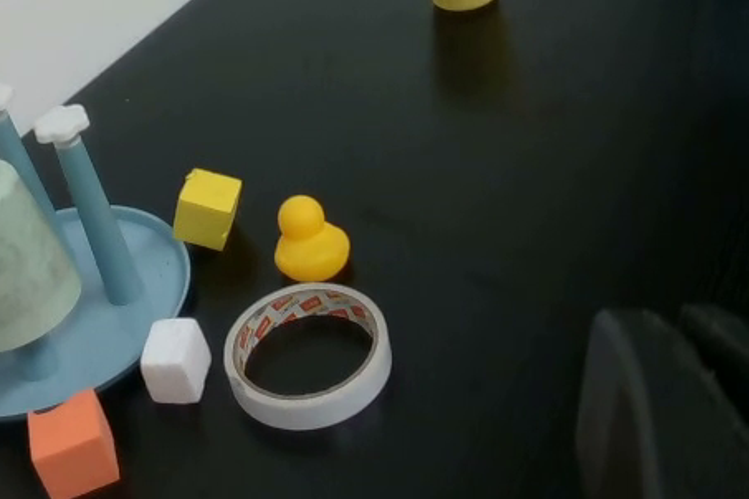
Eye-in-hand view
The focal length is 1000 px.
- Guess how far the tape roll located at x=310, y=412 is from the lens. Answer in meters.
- about 0.508 m
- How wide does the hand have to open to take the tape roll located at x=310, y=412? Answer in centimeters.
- about 8.6 cm
